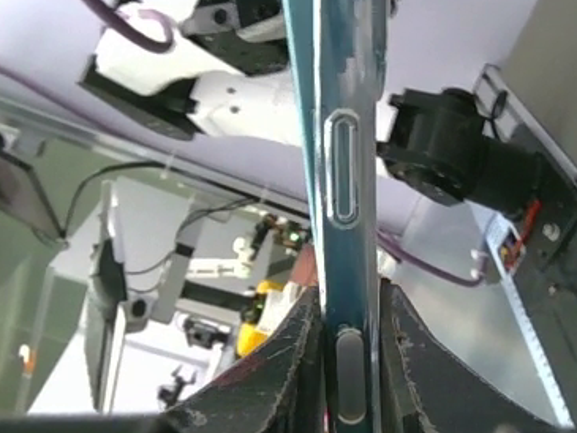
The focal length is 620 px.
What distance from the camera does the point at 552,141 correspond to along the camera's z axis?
1.832 ft

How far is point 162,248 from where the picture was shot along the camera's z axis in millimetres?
930

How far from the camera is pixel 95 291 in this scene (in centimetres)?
74.0

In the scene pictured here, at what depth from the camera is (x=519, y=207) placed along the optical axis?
54.3 cm

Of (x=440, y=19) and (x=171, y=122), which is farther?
(x=440, y=19)

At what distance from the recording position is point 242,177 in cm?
90.3

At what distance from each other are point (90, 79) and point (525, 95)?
44.6 cm

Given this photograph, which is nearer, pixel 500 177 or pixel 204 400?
pixel 204 400

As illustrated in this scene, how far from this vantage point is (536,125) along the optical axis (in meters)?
0.604

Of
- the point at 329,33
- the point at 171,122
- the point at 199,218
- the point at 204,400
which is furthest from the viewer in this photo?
the point at 199,218

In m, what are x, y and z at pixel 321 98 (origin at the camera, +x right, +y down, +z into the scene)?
(0.006, -0.020, 0.106)

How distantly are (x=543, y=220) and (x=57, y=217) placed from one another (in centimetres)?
71.0

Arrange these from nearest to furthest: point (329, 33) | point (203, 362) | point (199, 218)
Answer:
point (329, 33), point (199, 218), point (203, 362)

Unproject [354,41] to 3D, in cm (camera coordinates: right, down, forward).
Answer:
(1.1, -2.9, 10.4)

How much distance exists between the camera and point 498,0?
0.769 m

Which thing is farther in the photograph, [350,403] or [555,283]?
[555,283]

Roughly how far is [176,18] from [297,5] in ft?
1.168

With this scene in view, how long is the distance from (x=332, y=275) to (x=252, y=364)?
26 millimetres

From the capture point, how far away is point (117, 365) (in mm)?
814

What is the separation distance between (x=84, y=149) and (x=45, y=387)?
289.4 cm

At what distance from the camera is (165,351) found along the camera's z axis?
347.3 centimetres

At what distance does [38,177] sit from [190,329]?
2.671 meters

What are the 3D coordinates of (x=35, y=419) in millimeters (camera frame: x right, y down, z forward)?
(-14, 11, 37)
